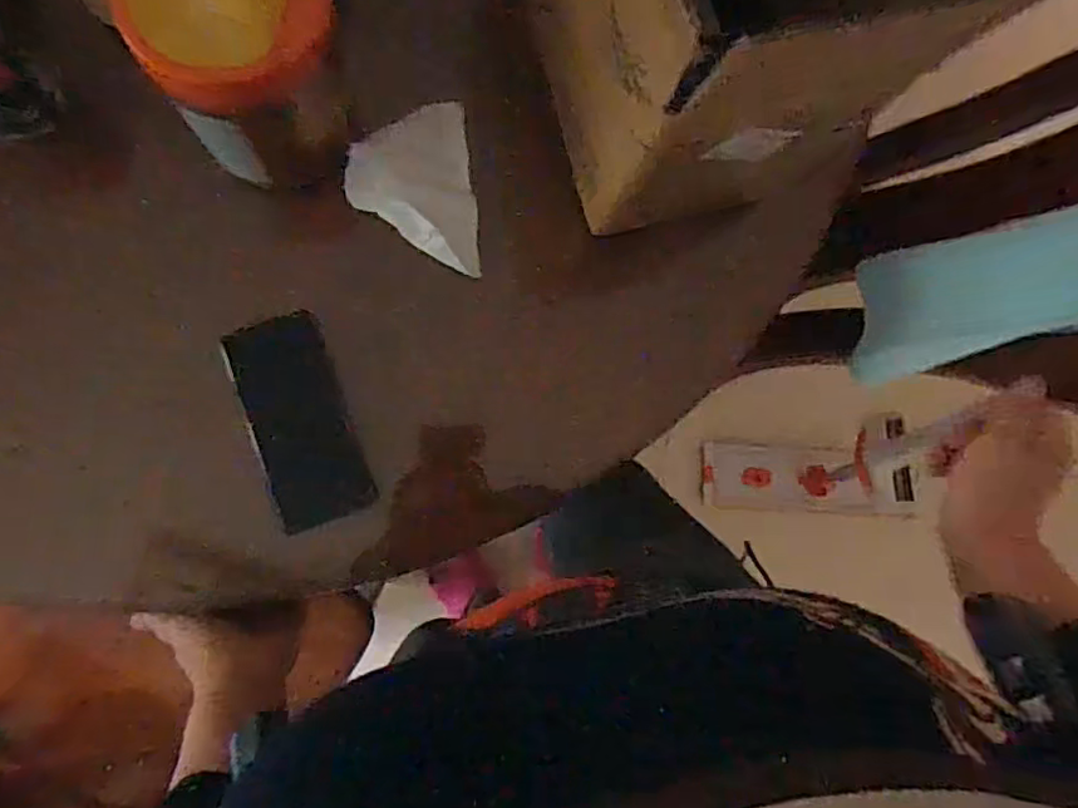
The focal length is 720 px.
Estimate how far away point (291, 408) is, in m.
0.575
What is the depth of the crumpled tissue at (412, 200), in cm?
59.9
